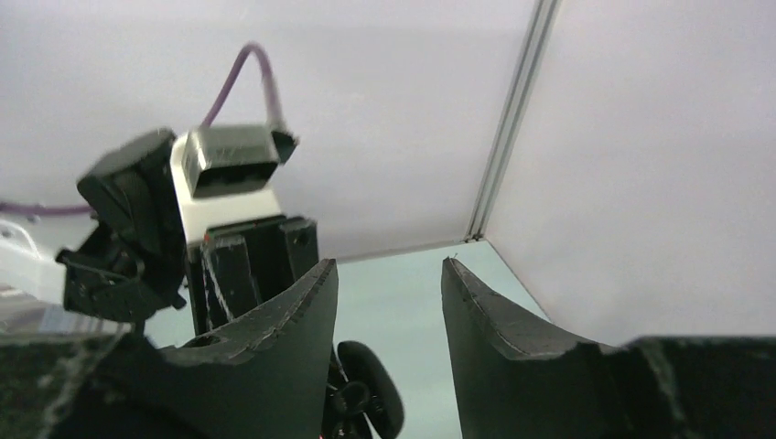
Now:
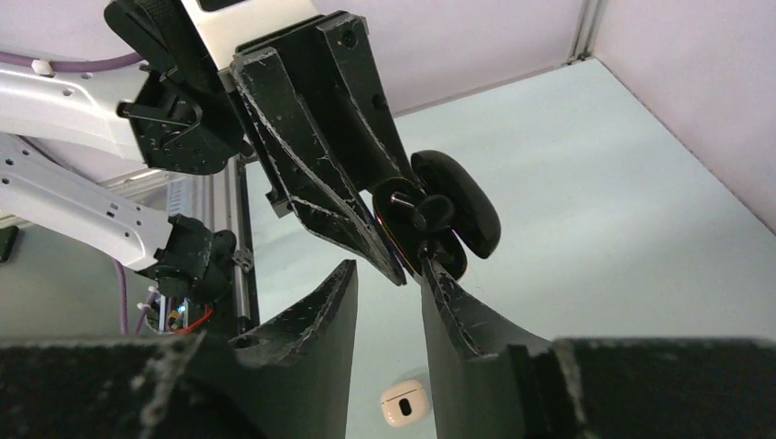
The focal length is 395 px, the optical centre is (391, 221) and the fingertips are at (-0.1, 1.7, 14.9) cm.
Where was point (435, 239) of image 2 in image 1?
[350, 421]
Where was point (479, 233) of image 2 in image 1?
[387, 418]
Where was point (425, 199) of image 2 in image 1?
[346, 385]
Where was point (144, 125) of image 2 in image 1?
[79, 273]
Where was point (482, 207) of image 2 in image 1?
[391, 393]
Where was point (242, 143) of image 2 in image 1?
[175, 297]
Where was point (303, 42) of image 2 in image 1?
[266, 235]
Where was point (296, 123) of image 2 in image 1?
[245, 298]
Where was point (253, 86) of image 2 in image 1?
[217, 265]
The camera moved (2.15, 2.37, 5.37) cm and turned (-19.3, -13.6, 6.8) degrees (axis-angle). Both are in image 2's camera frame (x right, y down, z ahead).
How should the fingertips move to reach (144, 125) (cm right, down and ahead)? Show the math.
Match in image 1: (79, 273)
Lens distortion: small
Corrected for the turn = (79, 273) rotated by (19.3, 13.6, -6.8) degrees = (209, 167)
Parallax in x = 209 - 144 = 65 px
Pixels from centre = 209 - 391 = -182 px
Depth = (focal length * move right - pixels from centre * move ahead) / parallax = (395 * 2.15 - (-182) * 5.37) / 65 = (849.25 - (-977.34)) / 65 = 1826.59 / 65 = 28.1 cm
Right of the camera ~ -17.8 cm
Down from the camera ~ -6.9 cm
From the fingertips = (right, down, depth) - fingertips = (-17.8, -6.9, 28.1) - (-0.1, 1.7, 14.9) = (-17.7, -8.6, 13.2) cm
Between the fingers? no
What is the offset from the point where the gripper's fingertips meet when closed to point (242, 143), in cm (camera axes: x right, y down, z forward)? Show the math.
Match in image 1: (175, 297)
Lens distortion: small
Corrected for the turn = (175, 297) rotated by (19.3, 13.6, -6.8) degrees = (289, 179)
Parallax in x = 289 - 242 = 47 px
Pixels from centre = 289 - 391 = -102 px
Depth = (focal length * move right - pixels from centre * move ahead) / parallax = (395 * 2.15 - (-102) * 5.37) / 47 = (849.25 - (-547.74)) / 47 = 1396.99 / 47 = 29.7 cm
Right of the camera = (x - centre x) * depth / focal length = (242 - 391) * 29.7 / 395 = -11.2 cm
Down from the camera = (y - centre y) * depth / focal length = (143 - 221) * 29.7 / 395 = -5.9 cm
From the fingertips = (right, down, depth) - fingertips = (-11.2, -5.9, 29.7) - (-0.1, 1.7, 14.9) = (-11.1, -7.6, 14.8) cm
Between the fingers? no
